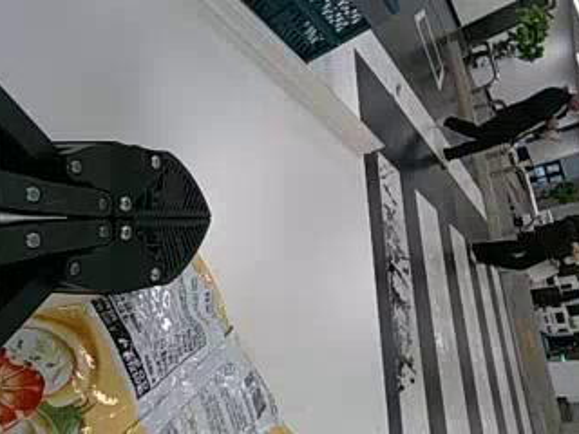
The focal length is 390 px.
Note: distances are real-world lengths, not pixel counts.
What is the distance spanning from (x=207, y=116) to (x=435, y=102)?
17.309 ft

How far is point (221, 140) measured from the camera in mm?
411

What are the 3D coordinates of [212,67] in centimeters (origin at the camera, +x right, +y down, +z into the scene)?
(-8.2, -16.1, 43.0)

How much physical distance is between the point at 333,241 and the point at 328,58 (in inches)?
13.82

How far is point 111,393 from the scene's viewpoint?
0.19m

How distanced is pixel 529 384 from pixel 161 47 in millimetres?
6680

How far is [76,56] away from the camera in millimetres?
310

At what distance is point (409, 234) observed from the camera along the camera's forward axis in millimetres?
2987

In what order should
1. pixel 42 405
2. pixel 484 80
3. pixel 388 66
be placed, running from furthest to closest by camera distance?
pixel 484 80 > pixel 388 66 > pixel 42 405

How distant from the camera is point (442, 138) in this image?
4.89 metres

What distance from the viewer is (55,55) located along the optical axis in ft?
0.98

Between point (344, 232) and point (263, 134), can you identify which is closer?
point (263, 134)

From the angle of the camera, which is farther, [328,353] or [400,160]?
[400,160]

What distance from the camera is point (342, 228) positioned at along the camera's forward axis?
1.850 feet

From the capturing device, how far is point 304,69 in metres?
0.51

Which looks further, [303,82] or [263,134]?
[303,82]

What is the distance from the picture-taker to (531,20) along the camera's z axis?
6870 millimetres

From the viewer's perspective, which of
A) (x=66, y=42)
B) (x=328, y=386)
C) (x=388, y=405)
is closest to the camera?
(x=66, y=42)

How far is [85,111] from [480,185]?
22.589 feet

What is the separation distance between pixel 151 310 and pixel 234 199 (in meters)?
0.19

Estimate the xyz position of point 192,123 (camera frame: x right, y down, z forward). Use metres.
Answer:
(-0.092, -0.090, 0.386)

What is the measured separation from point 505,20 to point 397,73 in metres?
7.06

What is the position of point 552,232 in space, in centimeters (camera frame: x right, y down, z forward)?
(279.2, 16.4, 390.6)
